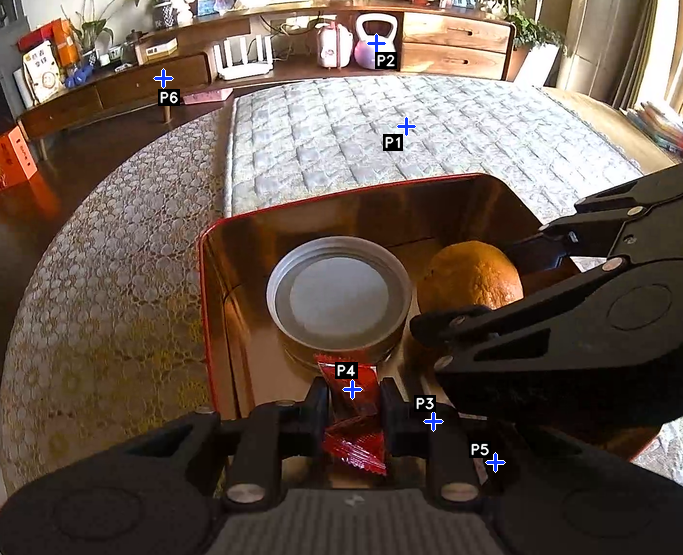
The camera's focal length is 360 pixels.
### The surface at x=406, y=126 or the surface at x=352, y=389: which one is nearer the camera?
the surface at x=352, y=389

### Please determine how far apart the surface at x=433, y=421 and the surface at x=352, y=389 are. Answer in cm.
around 5.2 centimetres

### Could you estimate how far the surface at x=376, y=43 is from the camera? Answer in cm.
around 133.3 centimetres

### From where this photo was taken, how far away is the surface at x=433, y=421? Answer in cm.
around 8.9 centimetres

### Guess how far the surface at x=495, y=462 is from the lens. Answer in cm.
around 7.4 centimetres

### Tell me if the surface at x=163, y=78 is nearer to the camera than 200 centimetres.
yes

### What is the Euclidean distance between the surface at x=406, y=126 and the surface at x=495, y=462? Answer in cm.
around 37.9 centimetres

